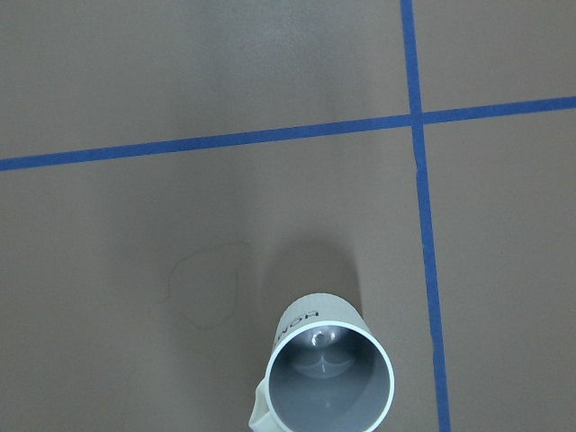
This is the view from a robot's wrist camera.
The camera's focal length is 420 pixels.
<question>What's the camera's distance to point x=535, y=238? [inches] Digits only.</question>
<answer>14.0</answer>
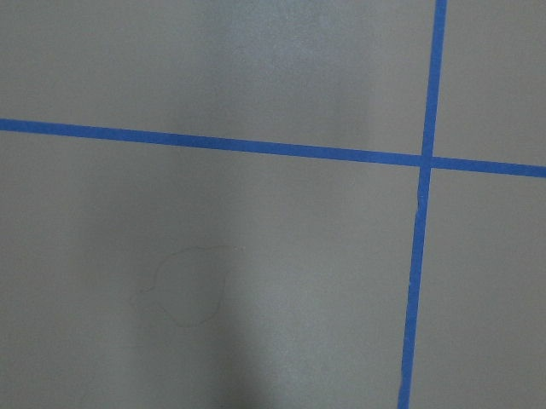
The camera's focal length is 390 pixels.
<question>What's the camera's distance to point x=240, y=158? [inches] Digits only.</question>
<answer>13.6</answer>
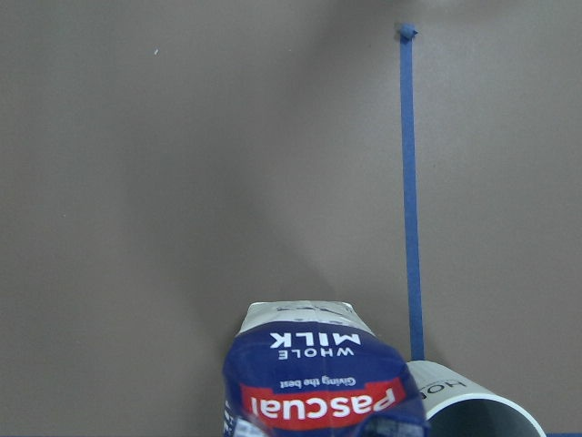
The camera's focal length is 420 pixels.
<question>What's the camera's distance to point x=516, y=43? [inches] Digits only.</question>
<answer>14.0</answer>
